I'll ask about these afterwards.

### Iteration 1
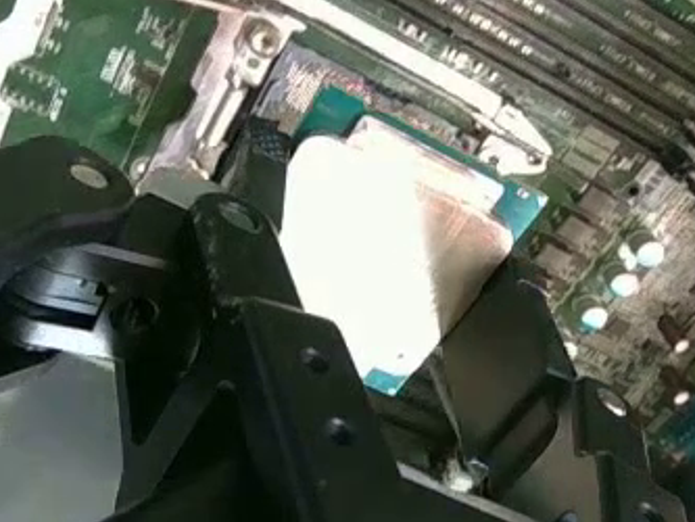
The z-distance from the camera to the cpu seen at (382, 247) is 14.4 cm.
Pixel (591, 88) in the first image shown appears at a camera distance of 22.4 cm.
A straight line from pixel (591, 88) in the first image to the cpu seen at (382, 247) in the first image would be 10.8 cm long.

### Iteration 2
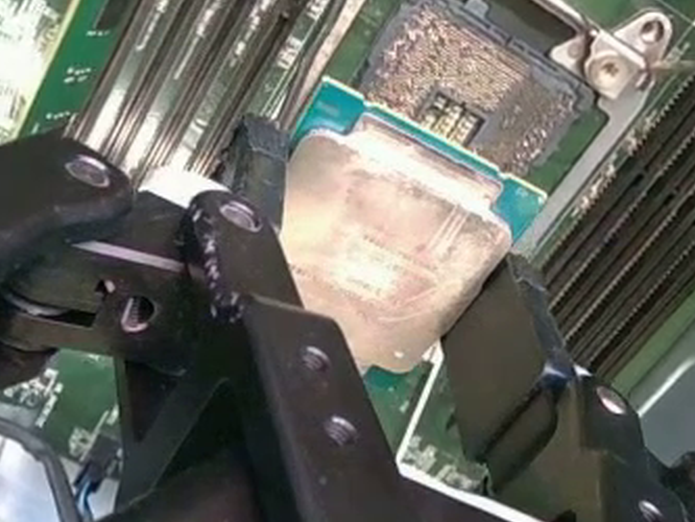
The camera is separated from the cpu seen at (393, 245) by 14.4 cm.
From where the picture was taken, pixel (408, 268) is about 14.7 cm away.
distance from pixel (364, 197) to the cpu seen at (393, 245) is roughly 1.1 cm

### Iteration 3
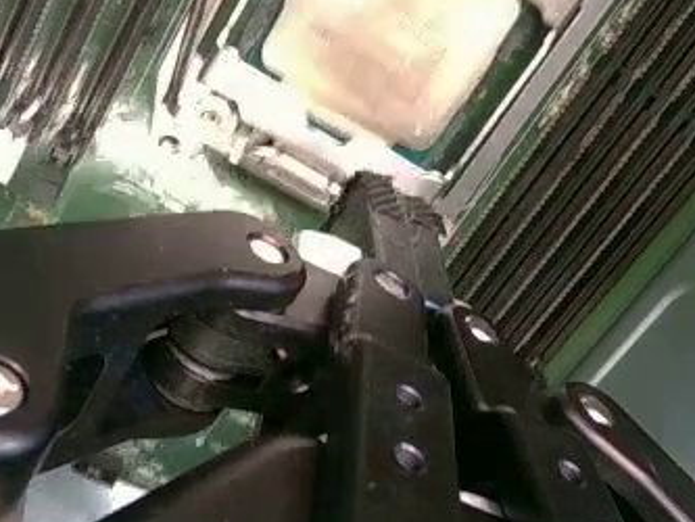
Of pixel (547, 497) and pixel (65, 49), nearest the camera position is pixel (547, 497).
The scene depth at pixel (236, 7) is 17.3 cm.
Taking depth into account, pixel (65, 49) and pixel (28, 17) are 1.0 cm apart.
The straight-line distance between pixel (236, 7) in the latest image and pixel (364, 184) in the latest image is 4.7 cm.

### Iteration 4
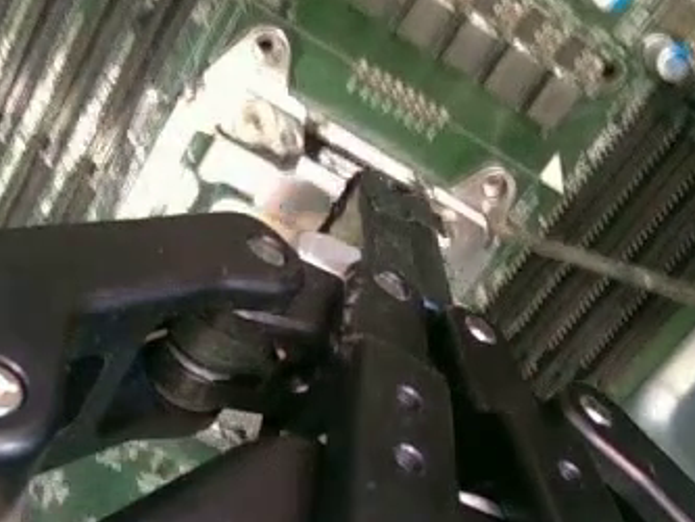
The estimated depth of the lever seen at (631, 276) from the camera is 18.9 cm.

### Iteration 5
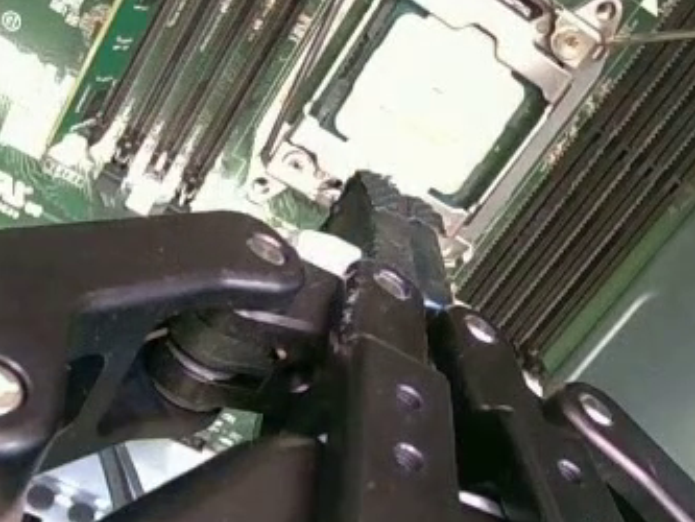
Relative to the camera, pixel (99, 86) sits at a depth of 21.3 cm.
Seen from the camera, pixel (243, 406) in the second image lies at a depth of 8.2 cm.
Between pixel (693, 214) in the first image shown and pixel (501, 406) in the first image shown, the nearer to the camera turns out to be pixel (501, 406) in the first image shown.
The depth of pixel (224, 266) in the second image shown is 9.8 cm.
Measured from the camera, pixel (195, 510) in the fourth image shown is 7.2 cm away.
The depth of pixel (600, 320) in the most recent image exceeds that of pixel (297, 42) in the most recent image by 4.3 cm.
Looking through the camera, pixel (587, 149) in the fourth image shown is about 17.6 cm away.
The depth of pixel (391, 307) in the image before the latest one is 11.8 cm.
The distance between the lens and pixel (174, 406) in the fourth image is 10.6 cm.
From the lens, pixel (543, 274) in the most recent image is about 26.6 cm away.
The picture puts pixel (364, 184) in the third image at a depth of 16.6 cm.
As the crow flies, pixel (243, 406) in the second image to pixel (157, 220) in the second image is 3.8 cm.
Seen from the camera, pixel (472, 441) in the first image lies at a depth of 13.4 cm.
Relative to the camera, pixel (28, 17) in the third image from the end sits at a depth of 17.1 cm.
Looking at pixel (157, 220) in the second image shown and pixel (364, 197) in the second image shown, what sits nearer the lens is pixel (157, 220) in the second image shown.
